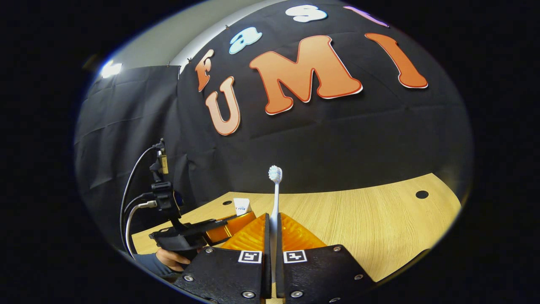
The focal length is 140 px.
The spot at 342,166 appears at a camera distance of 44.5 cm.
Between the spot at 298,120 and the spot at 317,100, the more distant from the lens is the spot at 298,120.
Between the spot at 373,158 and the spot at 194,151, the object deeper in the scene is the spot at 194,151.
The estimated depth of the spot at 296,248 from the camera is 7.2 cm.
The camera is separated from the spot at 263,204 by 57.7 cm.
